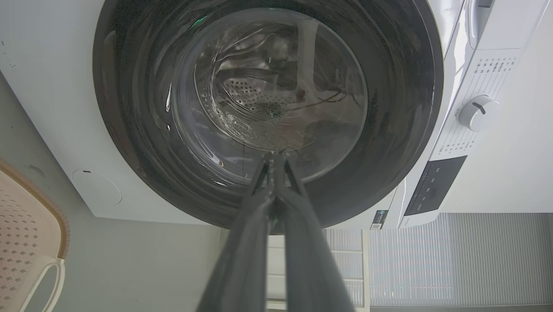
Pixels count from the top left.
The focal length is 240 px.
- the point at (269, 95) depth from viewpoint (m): 0.42
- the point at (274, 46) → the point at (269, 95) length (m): 0.08
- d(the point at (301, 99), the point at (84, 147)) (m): 0.44
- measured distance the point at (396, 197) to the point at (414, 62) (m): 0.29
